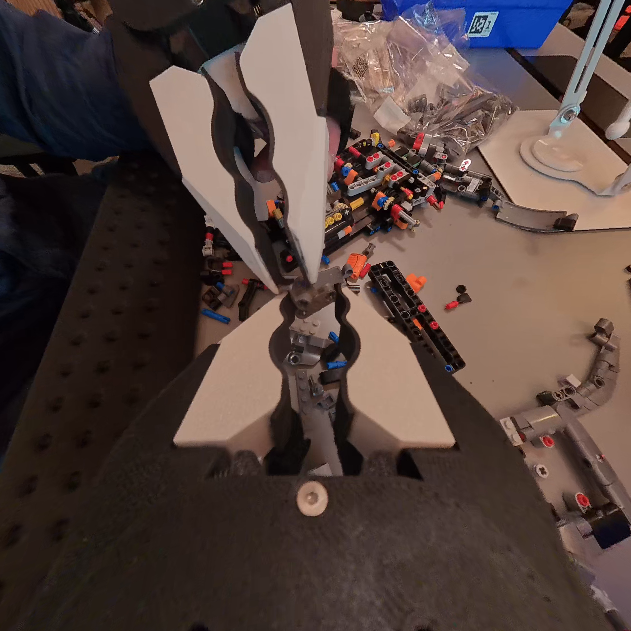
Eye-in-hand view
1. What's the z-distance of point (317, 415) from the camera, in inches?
About 7.2 in from the camera.
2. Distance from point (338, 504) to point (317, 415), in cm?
~13.9 cm
